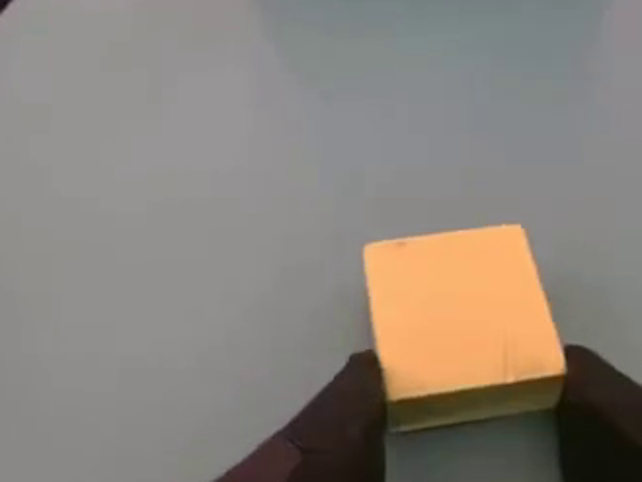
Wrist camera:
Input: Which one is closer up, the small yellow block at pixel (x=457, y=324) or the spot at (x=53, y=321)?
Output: small yellow block at pixel (x=457, y=324)
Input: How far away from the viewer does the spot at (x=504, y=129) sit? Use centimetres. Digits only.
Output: 14.1
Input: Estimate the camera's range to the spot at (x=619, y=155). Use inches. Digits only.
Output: 5.1
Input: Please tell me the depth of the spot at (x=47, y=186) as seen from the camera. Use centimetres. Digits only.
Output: 15.8
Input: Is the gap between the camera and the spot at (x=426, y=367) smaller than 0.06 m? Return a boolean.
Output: false
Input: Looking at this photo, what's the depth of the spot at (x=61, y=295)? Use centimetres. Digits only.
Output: 13.7
